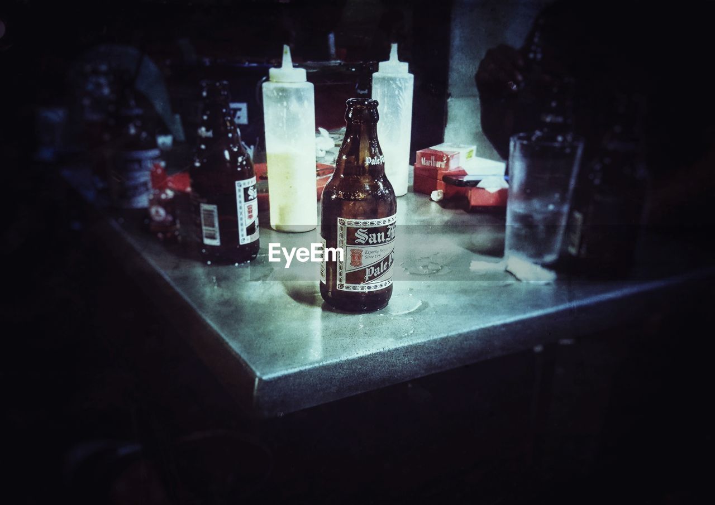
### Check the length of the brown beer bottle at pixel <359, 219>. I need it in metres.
0.198 meters

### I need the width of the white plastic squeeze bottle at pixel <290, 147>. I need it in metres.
0.057 meters

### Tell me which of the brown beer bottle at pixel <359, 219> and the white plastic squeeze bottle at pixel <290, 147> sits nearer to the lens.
the brown beer bottle

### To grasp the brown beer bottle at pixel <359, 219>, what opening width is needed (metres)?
0.069 meters

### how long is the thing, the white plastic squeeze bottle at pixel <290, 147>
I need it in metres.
0.217 meters

